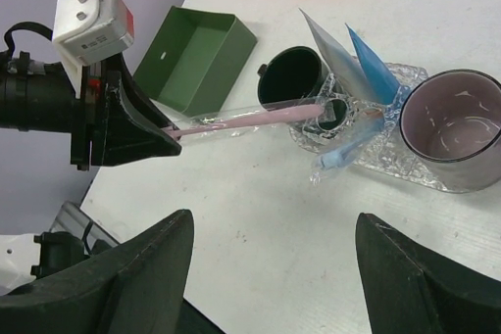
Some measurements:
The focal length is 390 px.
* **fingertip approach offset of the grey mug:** 211 mm.
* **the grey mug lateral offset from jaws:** Right: 185 mm.
